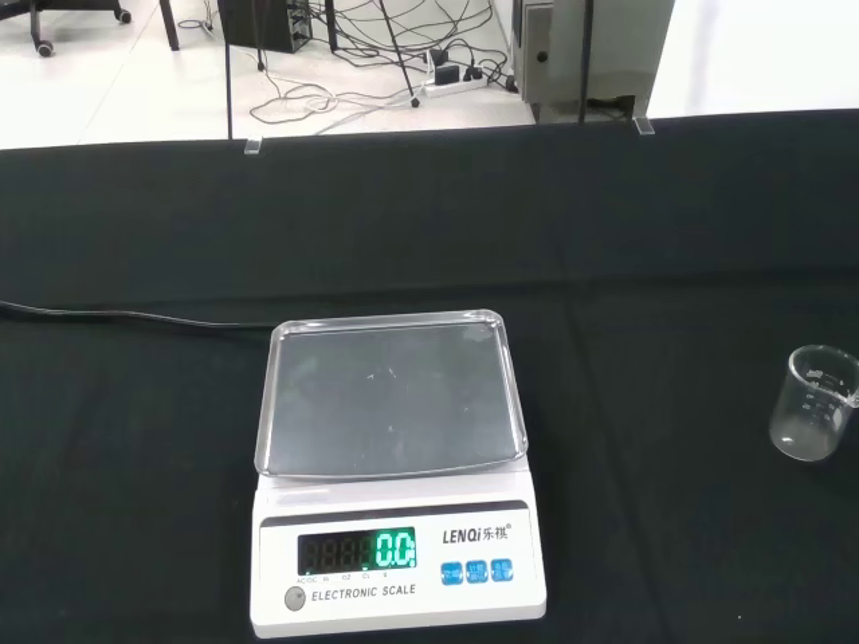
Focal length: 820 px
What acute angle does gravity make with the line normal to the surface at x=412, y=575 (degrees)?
29

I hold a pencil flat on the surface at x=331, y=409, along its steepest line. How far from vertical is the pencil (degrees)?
88

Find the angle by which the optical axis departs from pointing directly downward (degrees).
49

